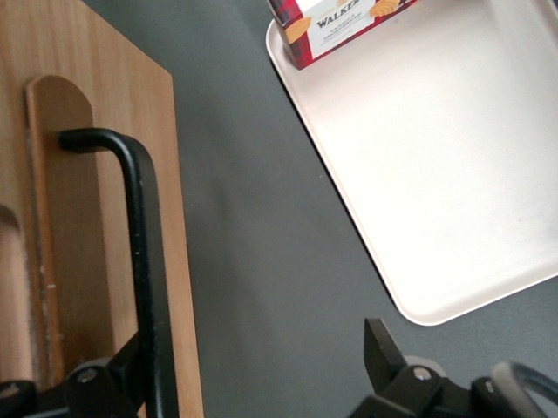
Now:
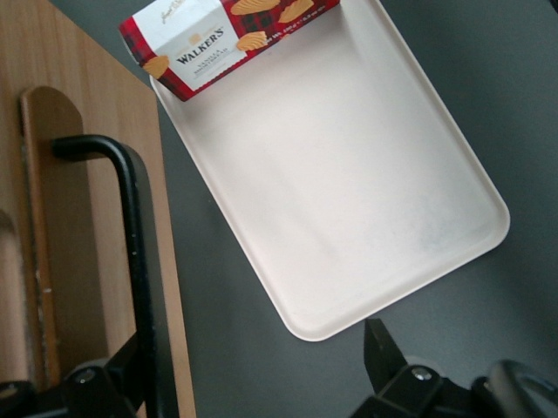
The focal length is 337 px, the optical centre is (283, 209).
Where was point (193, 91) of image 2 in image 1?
[313, 58]
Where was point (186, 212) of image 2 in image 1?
[295, 186]
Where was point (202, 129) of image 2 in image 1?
[318, 100]
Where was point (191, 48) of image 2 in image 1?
[335, 10]
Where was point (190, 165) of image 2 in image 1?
[302, 138]
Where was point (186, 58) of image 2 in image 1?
[325, 22]
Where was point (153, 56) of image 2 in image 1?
[300, 17]
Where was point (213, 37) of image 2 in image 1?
[355, 0]
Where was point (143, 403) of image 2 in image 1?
on the gripper
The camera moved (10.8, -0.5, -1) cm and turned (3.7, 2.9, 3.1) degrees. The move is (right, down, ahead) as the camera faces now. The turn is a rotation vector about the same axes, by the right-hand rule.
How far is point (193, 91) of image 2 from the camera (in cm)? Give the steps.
Same point in image 1: (313, 58)
Lens distortion: small
Corrected for the turn = (313, 58) rotated by (-3.7, -2.9, -3.1) degrees = (288, 83)
Shift in x = 288 - 193 = 95 px
Pixels from centre = 288 - 283 = 5 px
Depth = (focal length * move right - pixels from centre * move ahead) / shift = (337 * 10.8 - 5 * (-1)) / 95 = (3639.6 - (-5)) / 95 = 3644.6 / 95 = 38.4 cm
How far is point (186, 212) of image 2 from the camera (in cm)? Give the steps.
Same point in image 1: (295, 186)
Lens distortion: small
Corrected for the turn = (295, 186) rotated by (-3.7, -2.9, -3.1) degrees = (277, 208)
Shift in x = 277 - 186 = 91 px
Pixels from centre = 277 - 283 = -6 px
Depth = (focal length * move right - pixels from centre * move ahead) / shift = (337 * 10.8 - (-6) * (-1)) / 91 = (3639.6 - 6) / 91 = 3633.6 / 91 = 39.9 cm
